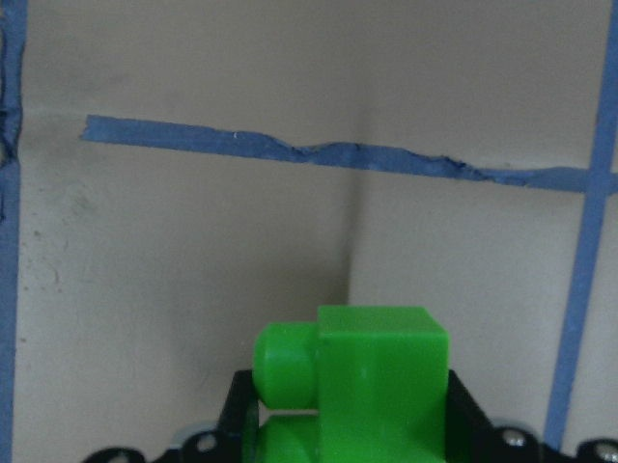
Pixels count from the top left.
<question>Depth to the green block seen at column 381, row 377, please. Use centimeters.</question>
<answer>Maybe 13.1 cm.</answer>
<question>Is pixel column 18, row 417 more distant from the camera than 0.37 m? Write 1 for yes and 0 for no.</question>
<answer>0</answer>
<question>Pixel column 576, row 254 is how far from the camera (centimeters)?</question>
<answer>That's 19.3 cm.</answer>
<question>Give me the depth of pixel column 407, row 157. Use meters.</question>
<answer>That's 0.184 m.</answer>
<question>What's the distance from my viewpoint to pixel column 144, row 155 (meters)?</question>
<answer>Depth: 0.178 m.</answer>
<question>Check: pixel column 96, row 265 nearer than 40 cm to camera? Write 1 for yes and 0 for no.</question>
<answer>1</answer>
